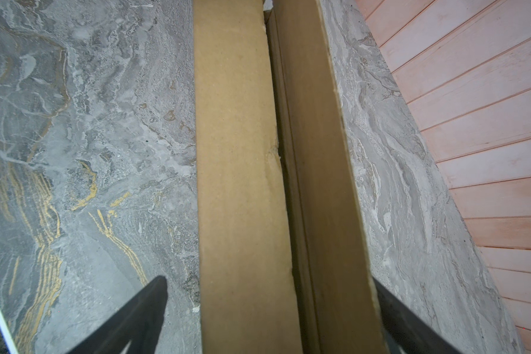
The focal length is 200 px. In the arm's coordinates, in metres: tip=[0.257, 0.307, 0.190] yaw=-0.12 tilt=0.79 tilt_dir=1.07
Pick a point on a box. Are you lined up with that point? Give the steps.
Box: at (244, 183)
Spot straight below the gripper: (255, 282)
Offset right in the picture ≈ -0.007 m
Offset up in the picture ≈ 0.048 m
Picture right, in the arm's axes = (cos(yaw), sin(yaw)) = (cos(-0.12), sin(-0.12)) = (0.993, -0.120)
Picture up, in the arm's axes = (-sin(yaw), cos(yaw)) = (0.120, 0.993)
Move = offset right · picture right + offset up · picture up = -0.007 · (0.993, -0.120) + 0.048 · (0.120, 0.993) = (-0.001, 0.049) m
New position = tip + move = (0.257, 0.307) + (-0.001, 0.049) = (0.256, 0.356) m
Length of the move = √((-0.001)² + 0.049²) = 0.049 m
Lined up (within 0.02 m)? 0.049 ≥ 0.02, so no
